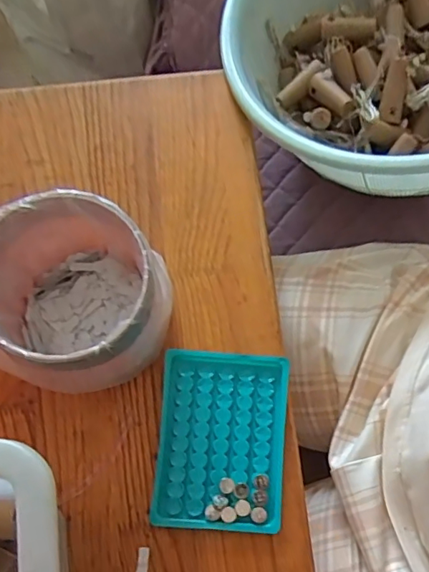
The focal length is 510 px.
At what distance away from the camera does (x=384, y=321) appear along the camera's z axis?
1.367 feet

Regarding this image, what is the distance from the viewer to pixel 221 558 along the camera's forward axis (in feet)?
1.11

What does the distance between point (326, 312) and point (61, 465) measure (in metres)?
0.25

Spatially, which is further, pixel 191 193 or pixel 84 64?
pixel 84 64

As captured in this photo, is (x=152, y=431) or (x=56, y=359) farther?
(x=152, y=431)

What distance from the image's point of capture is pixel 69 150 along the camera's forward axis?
1.586ft

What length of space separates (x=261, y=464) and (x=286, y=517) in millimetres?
43

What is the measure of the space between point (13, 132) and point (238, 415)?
30.8 centimetres

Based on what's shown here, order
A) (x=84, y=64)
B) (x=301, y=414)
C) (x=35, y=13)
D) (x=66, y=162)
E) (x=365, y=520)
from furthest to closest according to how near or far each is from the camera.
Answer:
(x=84, y=64), (x=35, y=13), (x=66, y=162), (x=301, y=414), (x=365, y=520)

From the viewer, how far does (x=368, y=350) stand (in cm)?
41.3

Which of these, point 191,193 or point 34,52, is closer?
point 191,193

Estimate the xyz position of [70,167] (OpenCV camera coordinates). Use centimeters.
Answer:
(-12.0, -9.0, 48.1)

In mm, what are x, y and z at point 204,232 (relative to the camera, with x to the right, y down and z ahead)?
(-6, -35, 444)

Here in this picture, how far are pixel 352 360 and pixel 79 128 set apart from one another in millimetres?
305

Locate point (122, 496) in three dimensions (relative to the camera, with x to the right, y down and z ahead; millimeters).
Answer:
(-68, 159, 358)

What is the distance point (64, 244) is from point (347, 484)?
0.929 ft

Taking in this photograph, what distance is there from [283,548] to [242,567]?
0.108 feet

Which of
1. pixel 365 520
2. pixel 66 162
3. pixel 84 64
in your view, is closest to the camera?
pixel 365 520

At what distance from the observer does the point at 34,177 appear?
47.5cm

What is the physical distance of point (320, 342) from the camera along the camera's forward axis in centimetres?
42.6

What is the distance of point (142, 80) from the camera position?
0.51 m

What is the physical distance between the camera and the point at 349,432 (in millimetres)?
403

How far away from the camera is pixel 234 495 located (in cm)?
34.8
